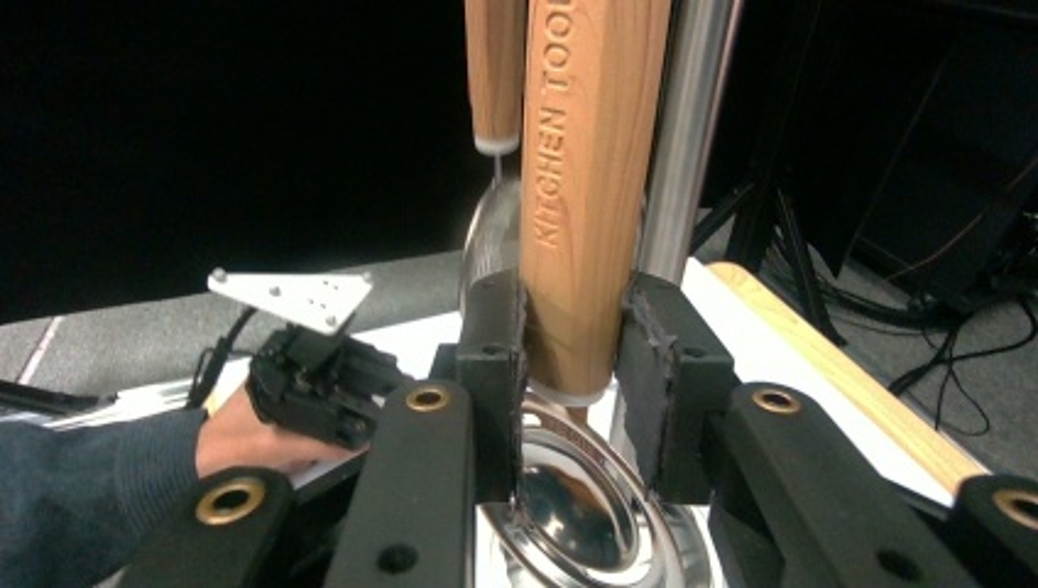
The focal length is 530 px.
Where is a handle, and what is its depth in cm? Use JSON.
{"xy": [588, 184], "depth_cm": 8.5}
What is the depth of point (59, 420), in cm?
117.4
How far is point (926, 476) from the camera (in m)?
0.39
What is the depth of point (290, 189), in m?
1.19
